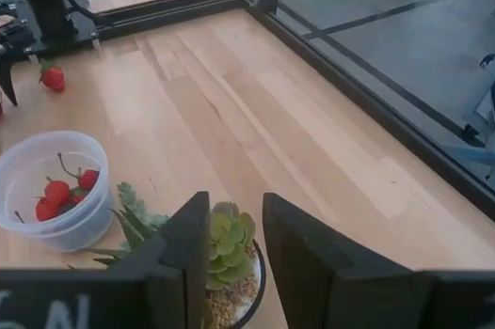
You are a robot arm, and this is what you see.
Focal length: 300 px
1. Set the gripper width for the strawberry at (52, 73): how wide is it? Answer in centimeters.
3.2
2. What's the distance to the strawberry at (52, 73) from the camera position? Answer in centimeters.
45.8
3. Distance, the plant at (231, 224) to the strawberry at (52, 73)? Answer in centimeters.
38.2
